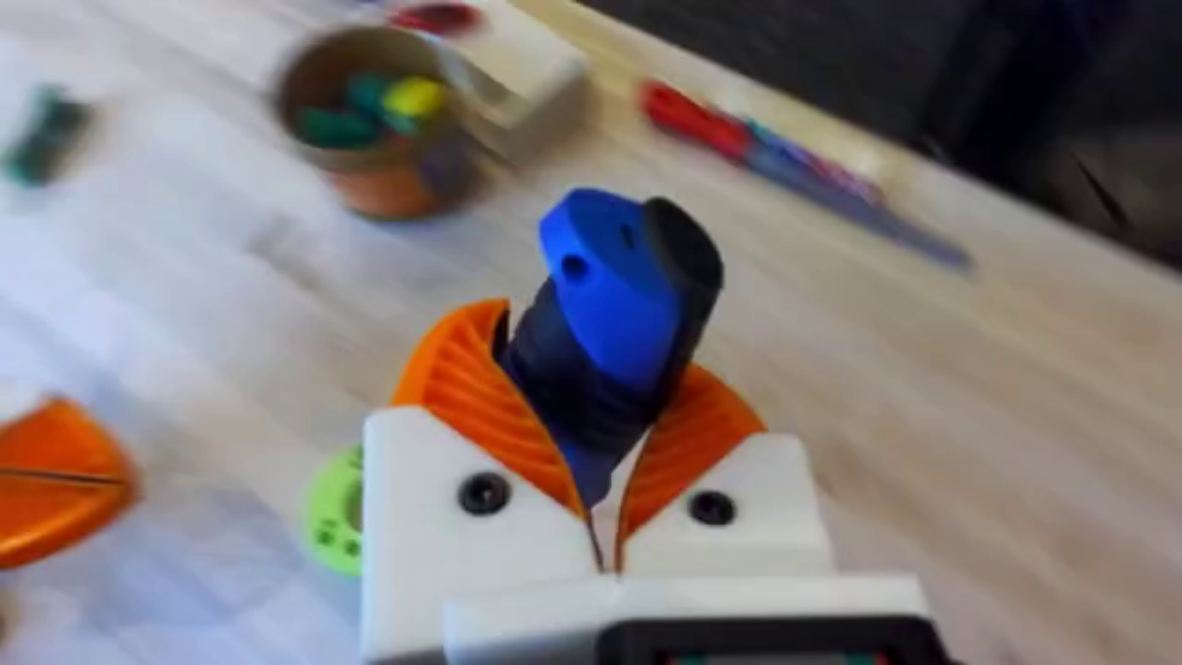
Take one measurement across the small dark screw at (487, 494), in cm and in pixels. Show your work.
Physical size ≈ 1.0 cm
Opposite edges: (458, 494), (508, 494)
Apparent size = 508 − 458 = 50 px
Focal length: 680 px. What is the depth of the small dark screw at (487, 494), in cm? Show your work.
Depth = focal length × physical size ÷ apparent size = 680 × 1.0 ÷ 50 = 13.6 cm
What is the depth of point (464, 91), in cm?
55.7
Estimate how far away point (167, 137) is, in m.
0.631
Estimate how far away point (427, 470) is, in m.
0.140
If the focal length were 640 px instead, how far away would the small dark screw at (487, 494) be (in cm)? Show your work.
Depth = focal length × physical size ÷ apparent size = 640 × 1.0 ÷ 50 = 12.8 cm
